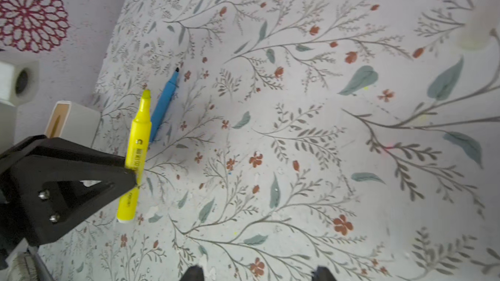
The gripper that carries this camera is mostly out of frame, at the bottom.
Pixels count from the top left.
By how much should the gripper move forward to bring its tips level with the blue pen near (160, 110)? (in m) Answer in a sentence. For the fingertips to be even with the blue pen near (160, 110), the arm must advance 0.304 m.
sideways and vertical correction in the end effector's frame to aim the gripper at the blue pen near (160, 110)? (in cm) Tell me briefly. Shift 14.8 cm to the left and 5.0 cm down.
